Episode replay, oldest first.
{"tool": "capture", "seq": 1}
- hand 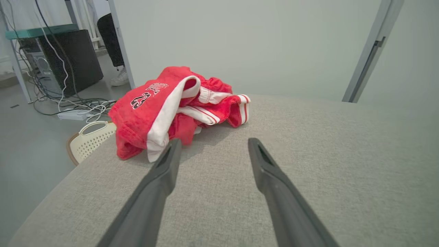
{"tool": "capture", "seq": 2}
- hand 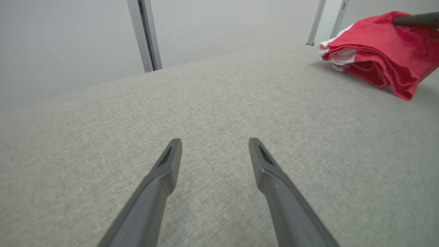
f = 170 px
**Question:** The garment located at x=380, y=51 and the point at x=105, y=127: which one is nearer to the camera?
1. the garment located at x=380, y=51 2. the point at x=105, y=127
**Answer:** 2.

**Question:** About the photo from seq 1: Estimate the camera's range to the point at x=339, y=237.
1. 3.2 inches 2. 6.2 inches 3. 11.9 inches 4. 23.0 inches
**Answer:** 2.

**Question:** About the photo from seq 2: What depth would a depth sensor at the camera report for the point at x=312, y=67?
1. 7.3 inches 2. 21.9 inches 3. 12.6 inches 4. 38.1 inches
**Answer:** 3.

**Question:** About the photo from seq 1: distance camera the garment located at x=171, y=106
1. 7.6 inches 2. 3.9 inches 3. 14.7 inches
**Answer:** 1.

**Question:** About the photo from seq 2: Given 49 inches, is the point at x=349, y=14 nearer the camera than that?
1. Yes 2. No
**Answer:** 1.

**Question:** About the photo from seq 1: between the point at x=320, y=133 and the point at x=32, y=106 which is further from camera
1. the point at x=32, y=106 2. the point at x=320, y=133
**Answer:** 1.

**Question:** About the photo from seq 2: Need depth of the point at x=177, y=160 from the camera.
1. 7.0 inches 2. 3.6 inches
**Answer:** 2.

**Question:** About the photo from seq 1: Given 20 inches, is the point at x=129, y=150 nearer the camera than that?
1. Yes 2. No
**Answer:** 1.

